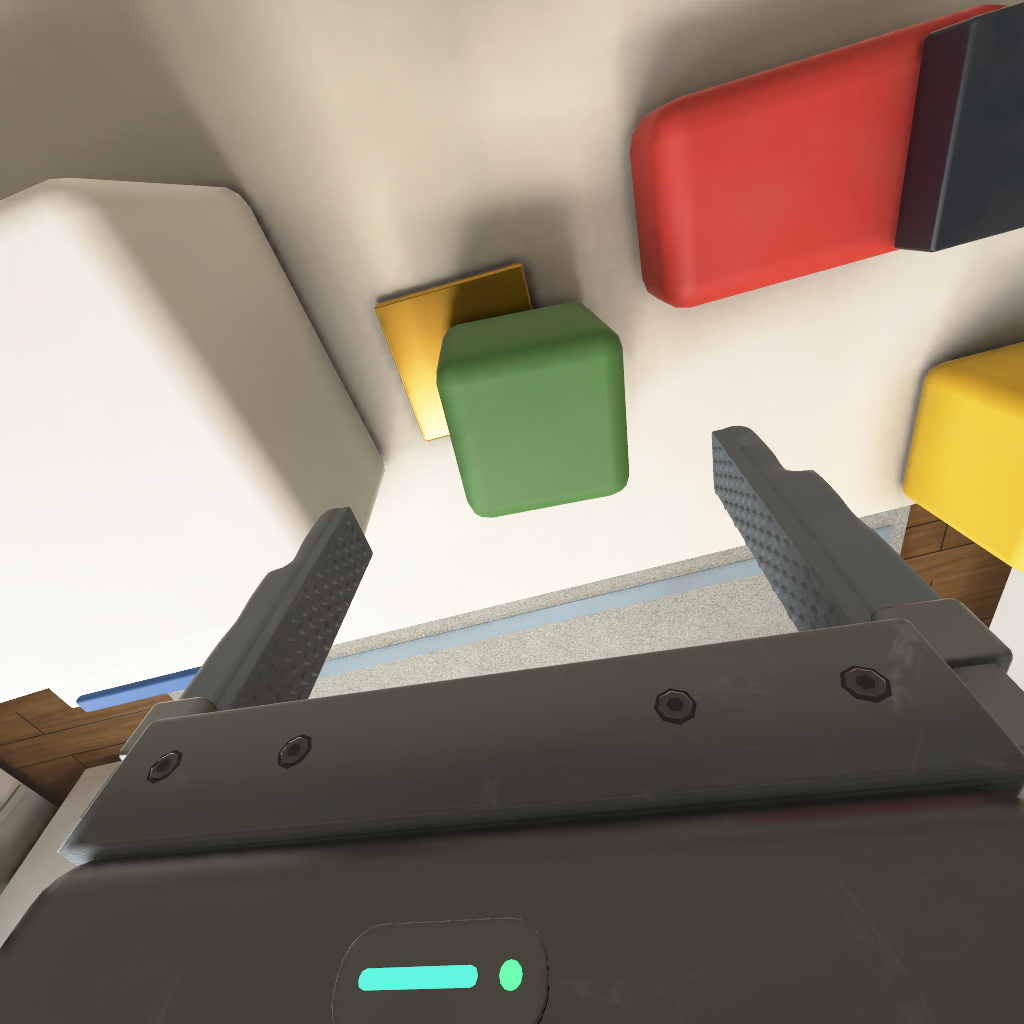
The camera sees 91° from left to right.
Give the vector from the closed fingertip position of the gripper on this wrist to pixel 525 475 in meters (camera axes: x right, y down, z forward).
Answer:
(0.002, -0.014, 0.099)

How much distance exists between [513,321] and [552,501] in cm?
9.9

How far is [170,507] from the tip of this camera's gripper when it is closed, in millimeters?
151

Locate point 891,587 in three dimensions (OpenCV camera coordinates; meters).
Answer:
(0.061, 0.012, 0.080)

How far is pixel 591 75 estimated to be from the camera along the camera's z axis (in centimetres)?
24.8

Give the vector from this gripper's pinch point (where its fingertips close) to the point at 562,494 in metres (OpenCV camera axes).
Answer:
(0.022, -0.005, 0.107)

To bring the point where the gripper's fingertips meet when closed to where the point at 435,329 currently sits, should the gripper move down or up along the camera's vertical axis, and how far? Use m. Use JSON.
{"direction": "up", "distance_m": 0.105}

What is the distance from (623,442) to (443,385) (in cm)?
9.4

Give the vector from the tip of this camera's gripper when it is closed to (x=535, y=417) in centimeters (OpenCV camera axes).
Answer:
(0.7, -4.1, 8.3)

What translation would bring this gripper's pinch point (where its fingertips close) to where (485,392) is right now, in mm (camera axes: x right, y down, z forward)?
(-17, -51, 75)

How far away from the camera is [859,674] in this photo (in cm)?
5.6

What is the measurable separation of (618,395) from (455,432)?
0.080 meters

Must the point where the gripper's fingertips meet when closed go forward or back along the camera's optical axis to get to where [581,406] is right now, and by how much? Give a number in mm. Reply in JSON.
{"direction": "forward", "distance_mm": 82}

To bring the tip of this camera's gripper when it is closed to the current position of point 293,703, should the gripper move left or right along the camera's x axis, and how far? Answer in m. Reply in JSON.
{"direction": "left", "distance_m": 0.038}

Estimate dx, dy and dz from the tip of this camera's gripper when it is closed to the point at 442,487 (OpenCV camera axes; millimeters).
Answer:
(-56, -13, 210)

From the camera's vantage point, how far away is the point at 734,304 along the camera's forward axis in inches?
12.25

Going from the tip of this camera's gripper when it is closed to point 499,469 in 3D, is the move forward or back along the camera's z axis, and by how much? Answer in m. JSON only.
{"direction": "forward", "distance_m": 0.096}

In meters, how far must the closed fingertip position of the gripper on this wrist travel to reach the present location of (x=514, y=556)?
0.252

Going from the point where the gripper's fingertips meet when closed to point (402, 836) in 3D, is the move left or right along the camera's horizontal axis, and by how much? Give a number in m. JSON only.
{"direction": "left", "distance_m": 0.017}

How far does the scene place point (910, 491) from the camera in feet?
1.240
